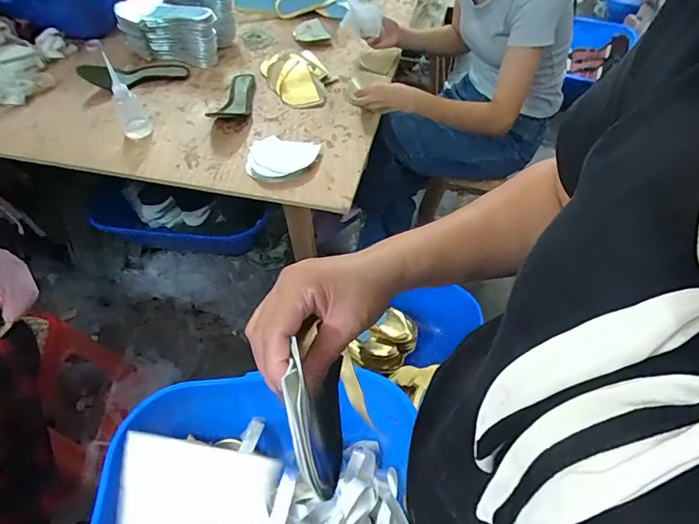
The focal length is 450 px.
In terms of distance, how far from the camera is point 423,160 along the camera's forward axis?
3.798 feet

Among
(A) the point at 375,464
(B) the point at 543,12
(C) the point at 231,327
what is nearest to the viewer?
(A) the point at 375,464

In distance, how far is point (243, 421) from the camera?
0.845 meters

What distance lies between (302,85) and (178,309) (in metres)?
0.933

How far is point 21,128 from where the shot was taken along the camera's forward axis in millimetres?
1077

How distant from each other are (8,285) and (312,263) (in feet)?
2.799

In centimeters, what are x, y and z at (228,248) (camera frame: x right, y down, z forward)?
(-41.8, -4.6, 155.2)

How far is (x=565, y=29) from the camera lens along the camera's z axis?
104.5cm

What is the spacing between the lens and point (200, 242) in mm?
1475

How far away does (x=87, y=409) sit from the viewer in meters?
1.397

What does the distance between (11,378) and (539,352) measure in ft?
3.266

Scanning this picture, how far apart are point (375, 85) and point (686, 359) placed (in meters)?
0.985

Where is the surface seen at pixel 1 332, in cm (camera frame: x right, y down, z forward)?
(-63.7, 12.8, 82.2)

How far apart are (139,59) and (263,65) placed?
1.183 ft

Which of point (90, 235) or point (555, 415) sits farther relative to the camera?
point (90, 235)

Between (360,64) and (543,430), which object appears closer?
(543,430)

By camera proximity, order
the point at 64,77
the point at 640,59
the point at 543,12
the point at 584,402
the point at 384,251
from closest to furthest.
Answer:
the point at 584,402 → the point at 640,59 → the point at 384,251 → the point at 543,12 → the point at 64,77

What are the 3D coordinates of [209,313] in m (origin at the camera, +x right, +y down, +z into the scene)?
(-0.493, 0.181, 1.583)

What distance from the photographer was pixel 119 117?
1027 mm

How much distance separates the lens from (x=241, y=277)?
5.014ft

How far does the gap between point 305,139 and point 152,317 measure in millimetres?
958

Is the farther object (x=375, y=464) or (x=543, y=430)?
(x=375, y=464)

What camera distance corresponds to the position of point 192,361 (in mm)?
1427
